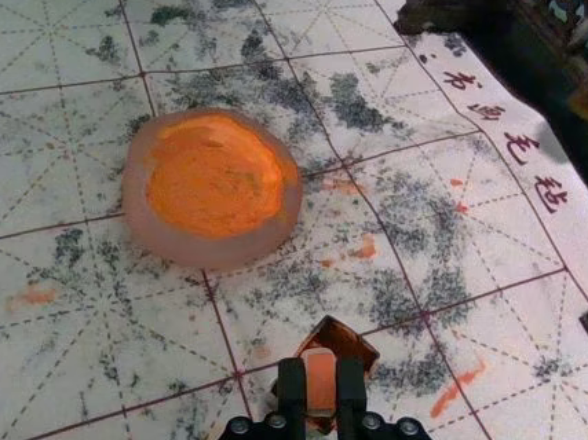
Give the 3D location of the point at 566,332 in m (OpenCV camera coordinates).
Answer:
(0.143, 0.059, 0.285)

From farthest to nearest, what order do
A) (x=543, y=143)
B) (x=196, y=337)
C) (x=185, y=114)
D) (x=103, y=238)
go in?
(x=543, y=143) > (x=185, y=114) > (x=103, y=238) > (x=196, y=337)

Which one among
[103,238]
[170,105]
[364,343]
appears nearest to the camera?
[364,343]

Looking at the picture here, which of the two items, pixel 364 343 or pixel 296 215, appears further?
pixel 296 215

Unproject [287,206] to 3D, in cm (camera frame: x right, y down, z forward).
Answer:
(-0.4, -0.7, 28.2)

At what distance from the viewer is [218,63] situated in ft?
1.171

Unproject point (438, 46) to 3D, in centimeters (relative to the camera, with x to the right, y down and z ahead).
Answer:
(11.1, -13.3, 40.9)

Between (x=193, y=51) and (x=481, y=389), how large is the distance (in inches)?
10.59

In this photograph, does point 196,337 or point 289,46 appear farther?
point 289,46

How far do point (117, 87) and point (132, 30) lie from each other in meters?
0.054

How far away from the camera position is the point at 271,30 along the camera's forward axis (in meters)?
0.385

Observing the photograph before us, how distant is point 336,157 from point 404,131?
0.053 m

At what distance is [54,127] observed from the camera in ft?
0.998

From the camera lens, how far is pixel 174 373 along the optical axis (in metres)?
0.240

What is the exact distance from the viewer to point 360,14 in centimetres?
41.5

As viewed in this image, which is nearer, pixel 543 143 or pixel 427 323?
pixel 427 323

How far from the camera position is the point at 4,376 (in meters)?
0.228

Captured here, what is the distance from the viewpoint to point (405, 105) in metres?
0.365

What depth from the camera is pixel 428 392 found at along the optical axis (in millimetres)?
255

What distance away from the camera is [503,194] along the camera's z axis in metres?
0.323

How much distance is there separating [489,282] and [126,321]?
188 millimetres

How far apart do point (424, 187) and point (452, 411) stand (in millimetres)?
126

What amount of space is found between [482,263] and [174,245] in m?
0.166
